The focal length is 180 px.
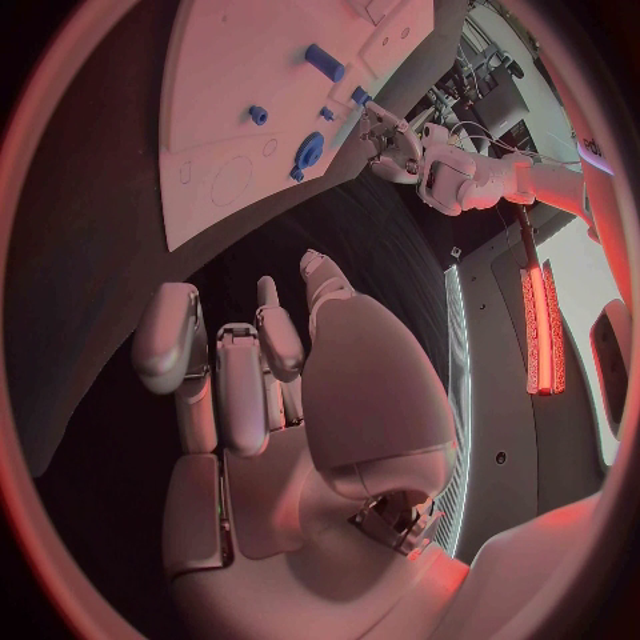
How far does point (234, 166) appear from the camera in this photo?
169mm

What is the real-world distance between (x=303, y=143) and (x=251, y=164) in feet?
0.335

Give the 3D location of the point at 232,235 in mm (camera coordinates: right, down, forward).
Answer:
(-153, -125, 299)

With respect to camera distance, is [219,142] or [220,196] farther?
[220,196]

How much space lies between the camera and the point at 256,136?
15.8cm

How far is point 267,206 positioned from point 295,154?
0.108 meters

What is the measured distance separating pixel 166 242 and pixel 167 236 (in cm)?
1.2

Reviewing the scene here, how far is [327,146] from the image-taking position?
30.4cm

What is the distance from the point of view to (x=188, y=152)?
0.107 meters

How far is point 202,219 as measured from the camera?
0.191 meters

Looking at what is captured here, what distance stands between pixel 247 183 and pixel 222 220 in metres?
0.062

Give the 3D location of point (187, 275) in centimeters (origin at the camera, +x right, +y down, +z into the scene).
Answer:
(-21.7, -6.0, 25.6)

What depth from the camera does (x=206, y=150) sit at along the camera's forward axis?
121mm

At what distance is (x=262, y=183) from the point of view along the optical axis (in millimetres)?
245

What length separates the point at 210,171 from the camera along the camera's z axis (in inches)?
5.71

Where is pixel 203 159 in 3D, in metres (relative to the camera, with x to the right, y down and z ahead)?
(-0.108, -0.124, 0.127)

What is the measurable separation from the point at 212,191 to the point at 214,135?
0.064 meters

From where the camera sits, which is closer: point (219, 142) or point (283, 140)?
point (219, 142)

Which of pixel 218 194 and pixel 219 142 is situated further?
pixel 218 194

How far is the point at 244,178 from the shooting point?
7.93 inches

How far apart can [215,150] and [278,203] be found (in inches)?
9.34
